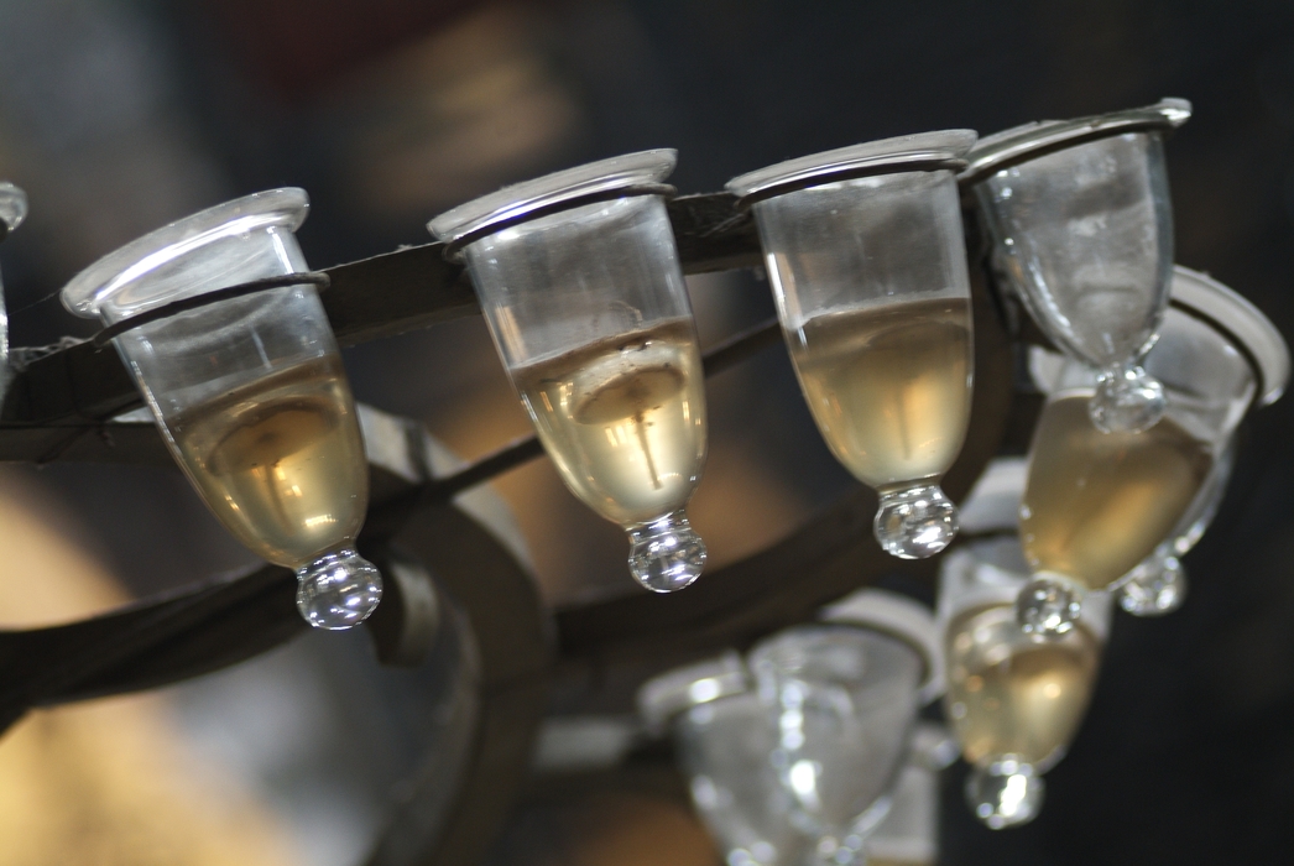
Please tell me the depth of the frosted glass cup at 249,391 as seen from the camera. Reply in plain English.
The depth of the frosted glass cup at 249,391 is 55.3 centimeters.
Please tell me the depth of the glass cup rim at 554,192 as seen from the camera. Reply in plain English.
The depth of the glass cup rim at 554,192 is 55.1 centimeters.
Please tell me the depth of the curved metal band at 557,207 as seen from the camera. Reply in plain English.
The depth of the curved metal band at 557,207 is 54.9 centimeters.
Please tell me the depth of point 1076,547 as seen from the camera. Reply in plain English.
The depth of point 1076,547 is 69.7 centimeters.
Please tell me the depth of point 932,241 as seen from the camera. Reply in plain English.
The depth of point 932,241 is 57.3 centimeters.
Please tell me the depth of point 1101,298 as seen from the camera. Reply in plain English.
The depth of point 1101,298 is 62.0 centimeters.
